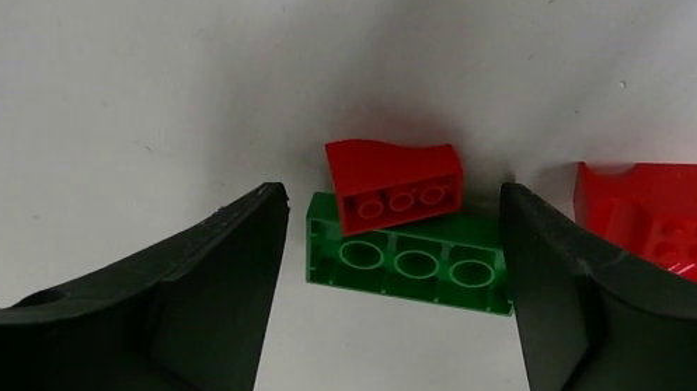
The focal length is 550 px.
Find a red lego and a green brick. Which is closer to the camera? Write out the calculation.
Red lego: pixel (389, 184), depth ≈ 13.2 cm
Green brick: pixel (445, 259), depth ≈ 15.8 cm
Depths: 13.2 < 15.8
Closer: red lego
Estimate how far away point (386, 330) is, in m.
0.20
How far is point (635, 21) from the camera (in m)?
0.11
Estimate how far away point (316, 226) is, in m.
0.15
